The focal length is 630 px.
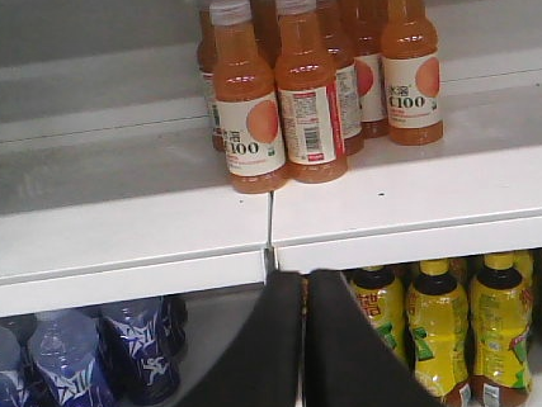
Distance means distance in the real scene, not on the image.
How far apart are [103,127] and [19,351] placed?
1.032 feet

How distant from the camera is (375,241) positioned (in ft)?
1.858

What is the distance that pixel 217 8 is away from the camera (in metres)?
0.598

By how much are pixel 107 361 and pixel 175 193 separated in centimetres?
23.1

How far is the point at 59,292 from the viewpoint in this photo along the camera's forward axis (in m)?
0.590

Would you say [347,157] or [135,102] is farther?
[135,102]

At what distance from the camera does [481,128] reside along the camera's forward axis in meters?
0.735

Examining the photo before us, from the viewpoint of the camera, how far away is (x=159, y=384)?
2.735 ft

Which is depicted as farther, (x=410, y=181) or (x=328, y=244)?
(x=410, y=181)

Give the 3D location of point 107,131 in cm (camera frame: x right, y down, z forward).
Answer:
(-22.9, -10.2, 89.1)

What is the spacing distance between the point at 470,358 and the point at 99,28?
0.625 metres

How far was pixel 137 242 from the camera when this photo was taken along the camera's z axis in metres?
0.619

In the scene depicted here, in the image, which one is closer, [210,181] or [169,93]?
[210,181]

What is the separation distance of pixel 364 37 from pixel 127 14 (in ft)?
1.065

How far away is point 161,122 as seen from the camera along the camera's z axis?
885 millimetres

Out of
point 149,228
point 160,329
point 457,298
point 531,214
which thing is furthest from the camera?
point 160,329

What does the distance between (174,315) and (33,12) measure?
44.7 centimetres

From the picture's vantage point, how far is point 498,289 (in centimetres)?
67.0

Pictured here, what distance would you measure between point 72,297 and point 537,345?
1.897ft

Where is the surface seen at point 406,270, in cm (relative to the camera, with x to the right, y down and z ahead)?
(15.6, 7.8, 72.6)

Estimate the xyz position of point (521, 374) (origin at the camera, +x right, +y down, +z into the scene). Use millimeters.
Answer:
(279, 191, 709)

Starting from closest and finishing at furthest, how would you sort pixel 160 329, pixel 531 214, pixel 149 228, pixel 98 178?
pixel 531 214 → pixel 149 228 → pixel 98 178 → pixel 160 329

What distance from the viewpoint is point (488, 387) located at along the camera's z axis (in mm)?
723
